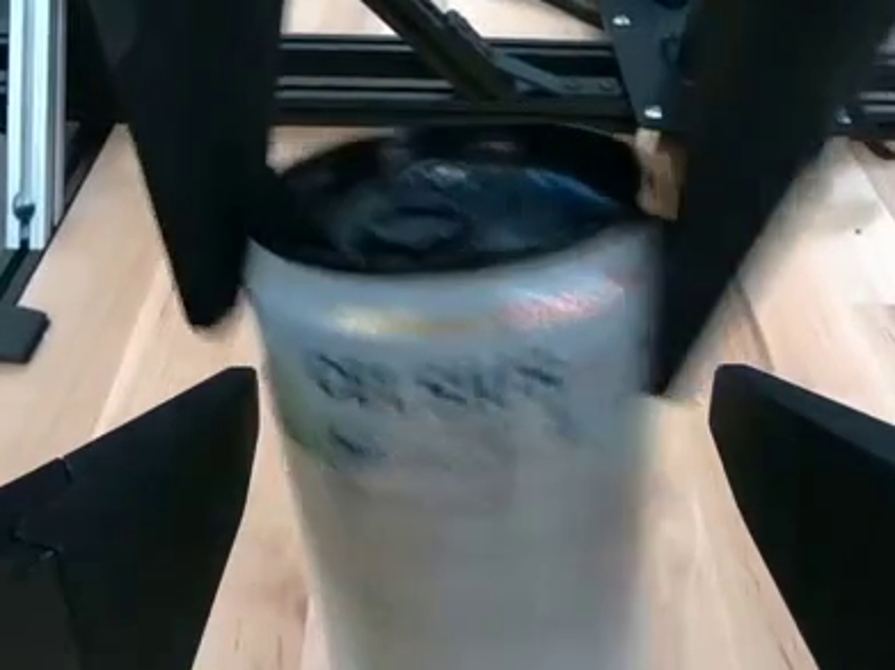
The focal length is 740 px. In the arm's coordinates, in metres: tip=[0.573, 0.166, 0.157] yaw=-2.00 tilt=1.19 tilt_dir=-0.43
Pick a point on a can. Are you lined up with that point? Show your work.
Can: pixel (454, 298)
Where the gripper would land if lowered straight down: (495, 391)
Offset right in the picture ≈ -0.008 m
Offset up in the picture ≈ -0.015 m, after correcting for the viewing angle (in raw pixels, the point is above the landing spot)
Picture right, in the arm's axes = (cos(yaw), sin(yaw)) = (cos(-2.00), sin(-2.00)) = (-0.416, -0.909)
Picture up, in the arm's axes = (-sin(yaw), cos(yaw)) = (0.909, -0.416)
Move = offset right × picture right + offset up × picture up = -0.008 × (-0.416, -0.909) + (-0.015) × (0.909, -0.416) = (-0.010, 0.014) m
Goal = tip + move = (0.573, 0.166) + (-0.010, 0.014) = (0.563, 0.180) m
Distance to move = √((-0.010)² + 0.014²) = 0.017 m
Lined up (within 0.02 m)? 0.017 < 0.02, so yes
